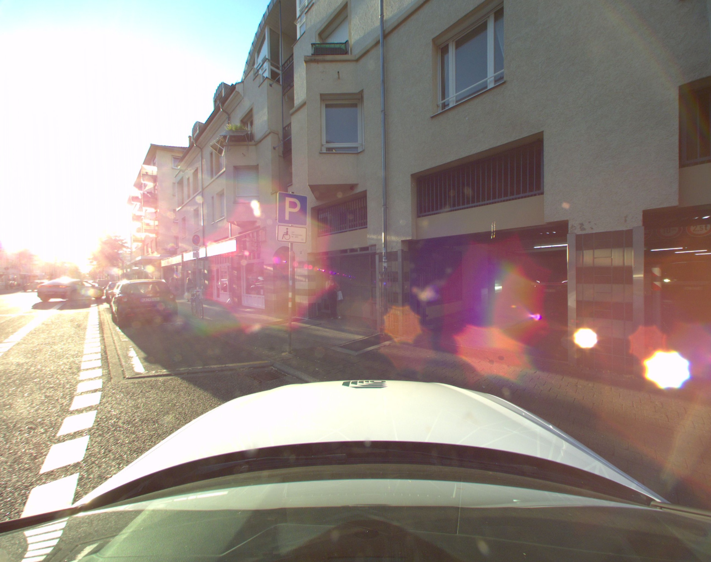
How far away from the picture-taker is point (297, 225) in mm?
5335

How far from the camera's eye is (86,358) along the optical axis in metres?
5.35

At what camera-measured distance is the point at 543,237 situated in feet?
18.6

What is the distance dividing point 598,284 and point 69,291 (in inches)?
1156

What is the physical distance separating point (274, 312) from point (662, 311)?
1332cm

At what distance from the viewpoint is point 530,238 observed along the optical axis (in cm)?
586

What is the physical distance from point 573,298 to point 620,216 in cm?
129

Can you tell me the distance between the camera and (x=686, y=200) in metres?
3.47

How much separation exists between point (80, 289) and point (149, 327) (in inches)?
744

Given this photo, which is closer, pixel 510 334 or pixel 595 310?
pixel 595 310

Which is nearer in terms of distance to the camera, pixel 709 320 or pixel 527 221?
pixel 527 221

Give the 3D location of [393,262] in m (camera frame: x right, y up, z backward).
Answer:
(0.82, 0.42, -6.60)

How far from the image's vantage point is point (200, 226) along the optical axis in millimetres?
18198

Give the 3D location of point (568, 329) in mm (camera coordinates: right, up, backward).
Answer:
(3285, -790, -4207)

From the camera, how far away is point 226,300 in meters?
15.8

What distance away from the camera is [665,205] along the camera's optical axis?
3492 millimetres

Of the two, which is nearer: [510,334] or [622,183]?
[622,183]

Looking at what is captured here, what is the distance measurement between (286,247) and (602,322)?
31.0 feet

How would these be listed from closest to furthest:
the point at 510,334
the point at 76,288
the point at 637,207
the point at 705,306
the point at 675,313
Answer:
the point at 637,207 < the point at 510,334 < the point at 675,313 < the point at 705,306 < the point at 76,288

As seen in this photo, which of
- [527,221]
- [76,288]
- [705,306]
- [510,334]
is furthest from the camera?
[76,288]

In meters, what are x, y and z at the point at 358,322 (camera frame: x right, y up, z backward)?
(-0.06, -1.34, -8.41)

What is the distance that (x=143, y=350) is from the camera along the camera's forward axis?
5.94 meters

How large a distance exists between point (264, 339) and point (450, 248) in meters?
6.10
